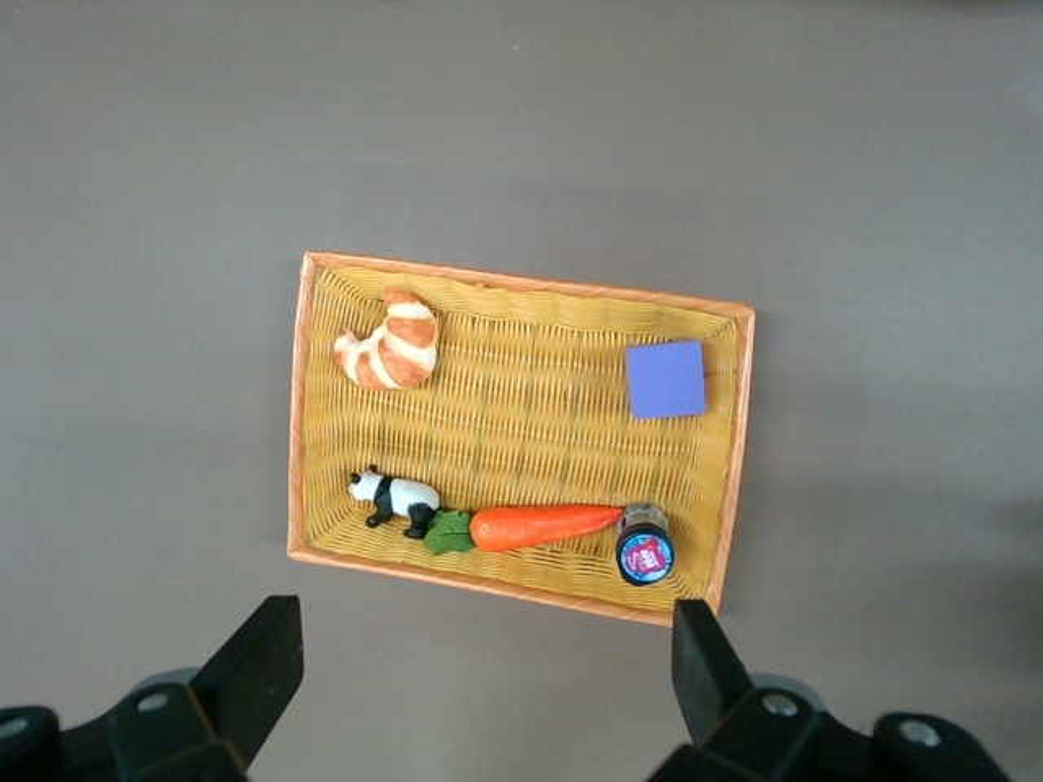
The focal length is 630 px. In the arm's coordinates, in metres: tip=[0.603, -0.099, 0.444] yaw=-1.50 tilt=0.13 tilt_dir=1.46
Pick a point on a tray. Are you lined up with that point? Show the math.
Tray: at (522, 406)
Spot straight below the gripper: (574, 432)
Offset right in the image ≈ -0.049 m
Offset up in the image ≈ 0.025 m
Image right, in the arm's axes = (cos(yaw), sin(yaw)) = (cos(-1.50), sin(-1.50)) = (0.071, -0.997)
Image up, in the arm's axes = (-sin(yaw), cos(yaw)) = (0.997, 0.071)
Move = offset right * image right + offset up * image up = -0.049 * (0.071, -0.997) + 0.025 * (0.997, 0.071) = (0.021, 0.051) m
Goal = tip + move = (0.603, -0.099) + (0.021, 0.051) = (0.624, -0.048) m
Distance to move = sqrt(0.021^2 + 0.051^2) = 0.055 m
Lined up (within 0.02 m)? 0.055 >= 0.02, so no
